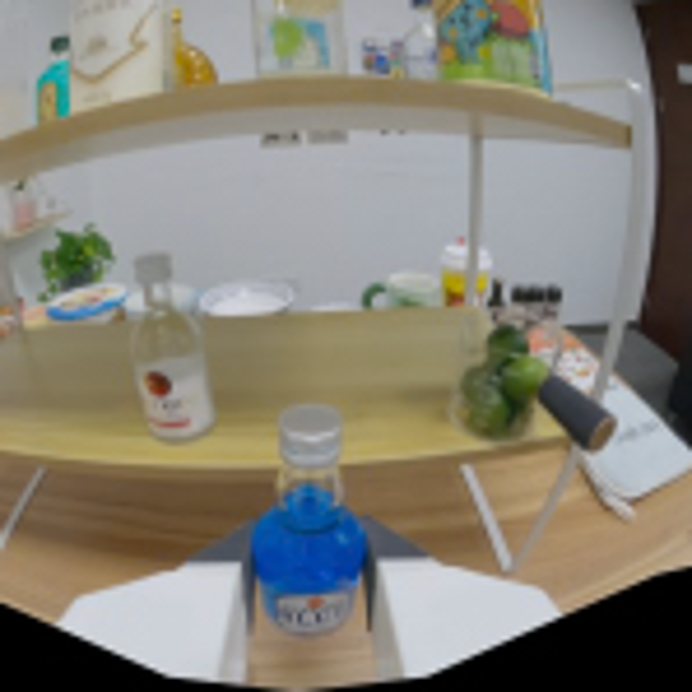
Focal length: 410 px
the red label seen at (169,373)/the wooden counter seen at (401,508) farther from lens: The wooden counter.
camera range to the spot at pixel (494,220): 2048 mm.
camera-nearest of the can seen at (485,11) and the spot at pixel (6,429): The can seen at (485,11).
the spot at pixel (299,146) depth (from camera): 1763 mm.
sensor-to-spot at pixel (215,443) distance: 205 mm.
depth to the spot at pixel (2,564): 231 mm.
